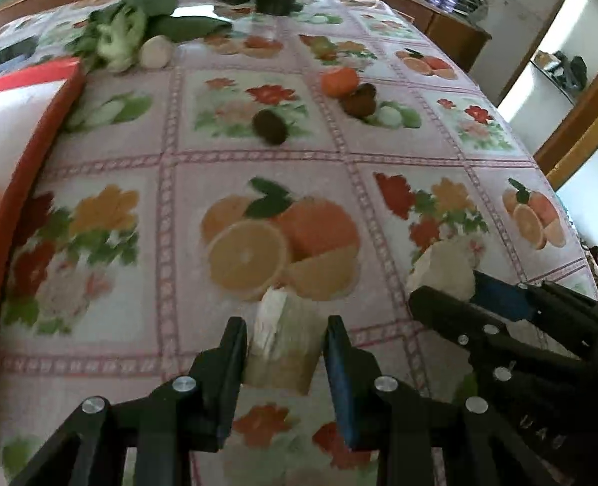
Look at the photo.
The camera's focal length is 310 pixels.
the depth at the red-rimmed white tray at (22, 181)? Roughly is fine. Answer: About 123 millimetres
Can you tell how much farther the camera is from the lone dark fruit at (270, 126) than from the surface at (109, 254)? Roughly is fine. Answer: About 55 millimetres
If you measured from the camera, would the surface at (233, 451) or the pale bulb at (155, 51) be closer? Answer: The surface at (233, 451)
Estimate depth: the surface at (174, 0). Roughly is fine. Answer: About 272 millimetres
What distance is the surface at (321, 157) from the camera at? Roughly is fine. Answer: About 207 millimetres
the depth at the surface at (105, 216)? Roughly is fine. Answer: About 148 millimetres
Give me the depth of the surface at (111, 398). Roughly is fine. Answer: About 105 millimetres
